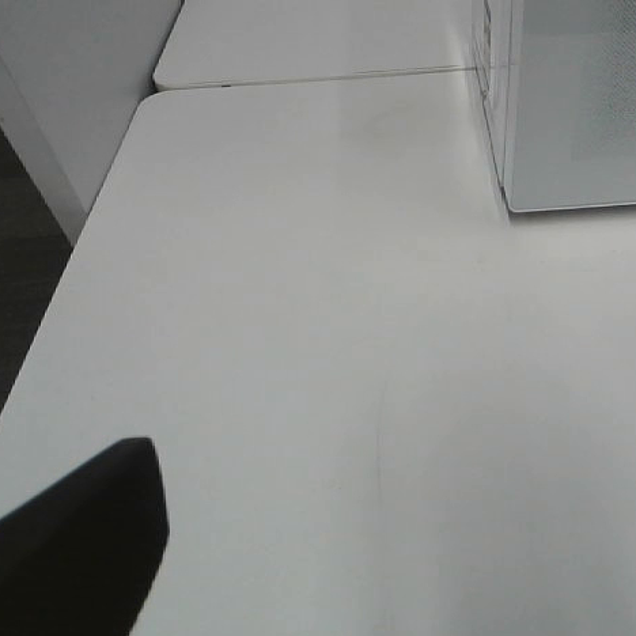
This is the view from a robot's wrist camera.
Query: Relative to my gripper, is the microwave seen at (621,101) on the left or the right?
Result: My answer: right.
Query: How much further along its pointing direction must the tool tip go to reach the level of the microwave? Round it.
Result: 14 inches.
Query: how about the microwave, up or down from the gripper axis in the gripper cam?
Result: It has to go up to point at the microwave.
